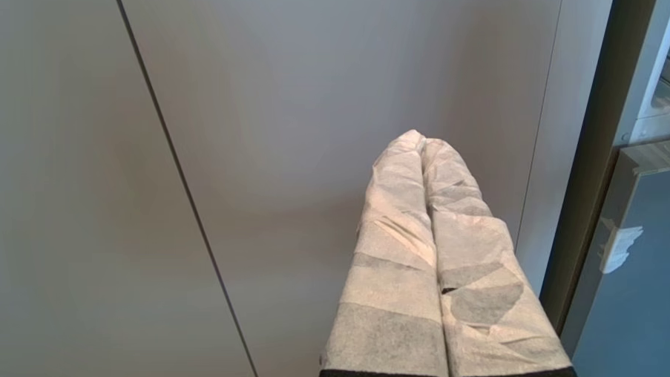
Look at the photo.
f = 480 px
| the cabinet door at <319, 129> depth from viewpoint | 55.9 centimeters |
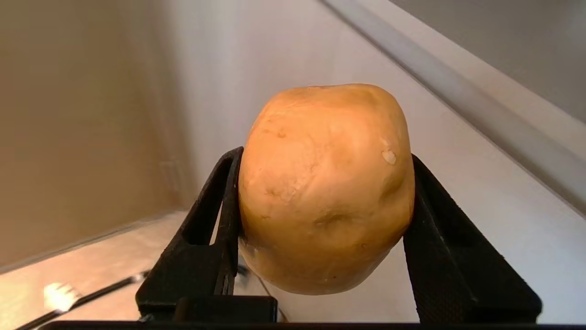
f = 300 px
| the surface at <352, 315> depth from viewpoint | 54.9 centimeters |
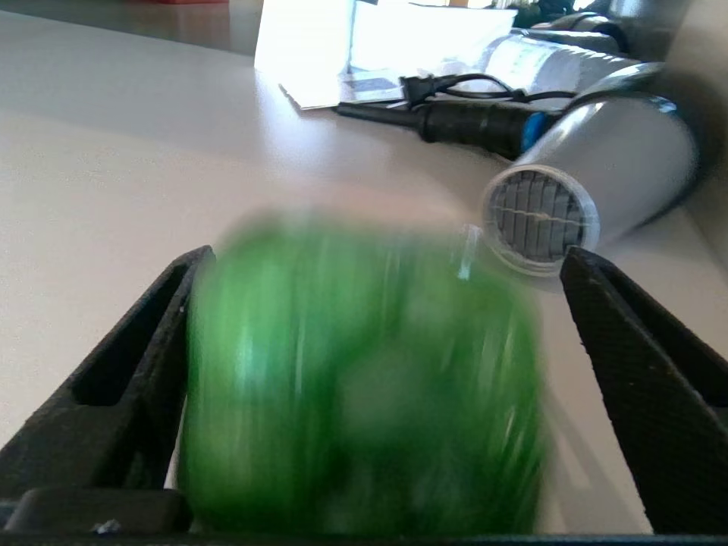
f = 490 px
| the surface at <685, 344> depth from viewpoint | 9.2 centimeters |
